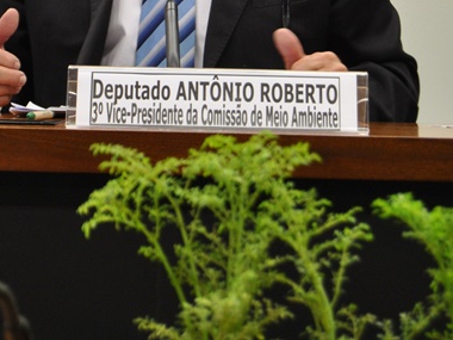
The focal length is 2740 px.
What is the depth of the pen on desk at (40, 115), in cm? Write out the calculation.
Opposite edges: (26, 116), (54, 114)
True size ≈ 3.0 cm
Apparent size = sqrt((54 - 26)^2 + (116 - 114)^2) = 28 px
Depth = focal length * true size / apparent size = 2740 * 3.0 / 28 = 293.6 cm
